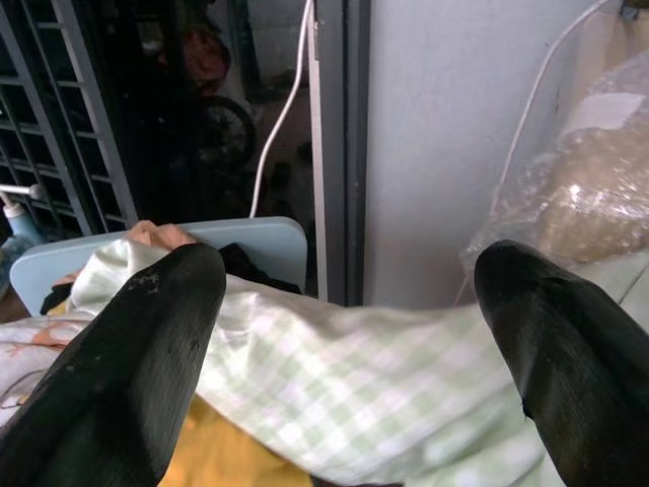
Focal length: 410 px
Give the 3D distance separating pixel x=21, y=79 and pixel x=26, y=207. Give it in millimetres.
391 millimetres

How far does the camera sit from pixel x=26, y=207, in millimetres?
1258 millimetres

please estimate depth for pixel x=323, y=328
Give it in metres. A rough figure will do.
0.26 metres

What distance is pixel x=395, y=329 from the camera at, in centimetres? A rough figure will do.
25 centimetres

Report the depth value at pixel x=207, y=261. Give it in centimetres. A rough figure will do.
10 centimetres

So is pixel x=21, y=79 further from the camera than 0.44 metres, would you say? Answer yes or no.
yes

